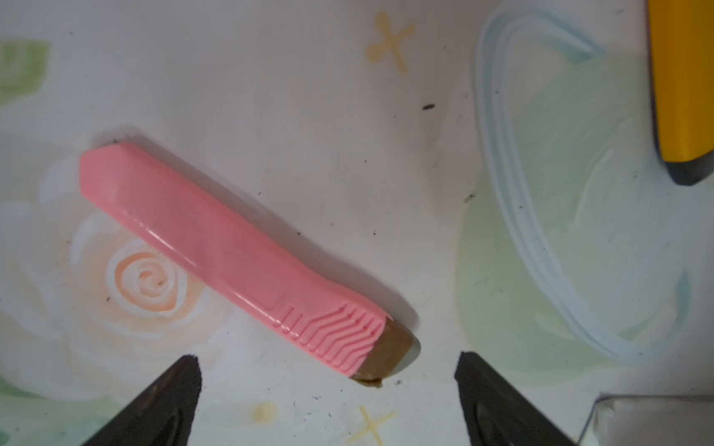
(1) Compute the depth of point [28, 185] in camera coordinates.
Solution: That's 8.5cm.
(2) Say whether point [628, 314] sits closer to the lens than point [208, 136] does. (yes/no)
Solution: No.
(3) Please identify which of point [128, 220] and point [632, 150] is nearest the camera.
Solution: Point [128, 220] is the nearer one.
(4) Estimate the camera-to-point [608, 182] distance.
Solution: Its depth is about 16.8cm.
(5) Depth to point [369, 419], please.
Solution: Estimated at 15.6cm.
